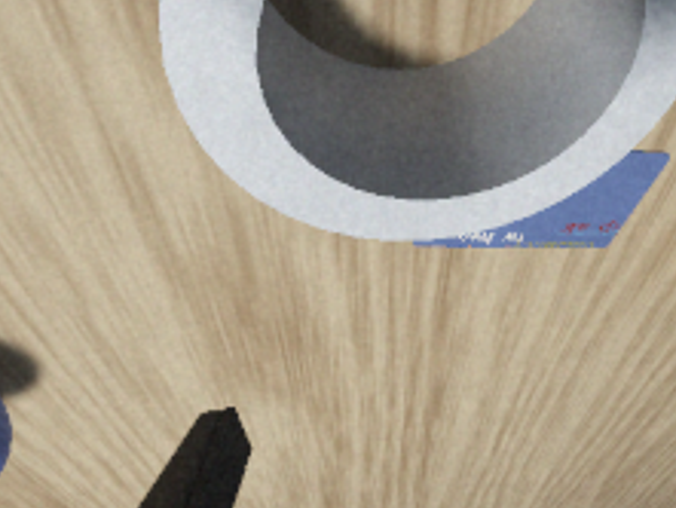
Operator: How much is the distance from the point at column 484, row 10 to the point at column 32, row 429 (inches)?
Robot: roughly 11 inches
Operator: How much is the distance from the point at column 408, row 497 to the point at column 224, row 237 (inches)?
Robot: roughly 13 inches
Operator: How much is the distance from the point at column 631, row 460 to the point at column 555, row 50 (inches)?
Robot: roughly 18 inches
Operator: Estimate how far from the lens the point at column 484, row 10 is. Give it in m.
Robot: roughly 0.18 meters
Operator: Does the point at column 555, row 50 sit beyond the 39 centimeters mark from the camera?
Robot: no
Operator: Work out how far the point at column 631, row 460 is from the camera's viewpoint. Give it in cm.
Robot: roughly 52 centimeters
